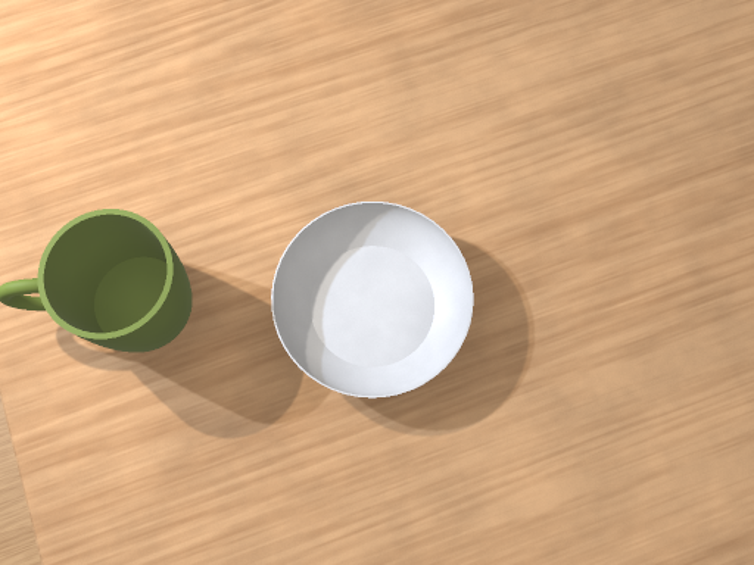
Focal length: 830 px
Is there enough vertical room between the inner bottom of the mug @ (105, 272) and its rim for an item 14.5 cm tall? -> no
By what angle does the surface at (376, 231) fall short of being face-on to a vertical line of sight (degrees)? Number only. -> 35
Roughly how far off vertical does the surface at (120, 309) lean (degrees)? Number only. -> 90
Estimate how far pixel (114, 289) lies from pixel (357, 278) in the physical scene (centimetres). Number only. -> 17.5
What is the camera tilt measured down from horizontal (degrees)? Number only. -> 76
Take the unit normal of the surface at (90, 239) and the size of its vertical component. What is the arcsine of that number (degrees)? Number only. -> 2
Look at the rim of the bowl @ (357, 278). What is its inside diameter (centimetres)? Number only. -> 13.5
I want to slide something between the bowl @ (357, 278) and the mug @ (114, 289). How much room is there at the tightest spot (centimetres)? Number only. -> 5.7
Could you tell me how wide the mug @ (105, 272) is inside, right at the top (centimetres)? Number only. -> 7.7
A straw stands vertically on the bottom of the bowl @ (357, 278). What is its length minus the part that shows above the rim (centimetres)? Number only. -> 2.7
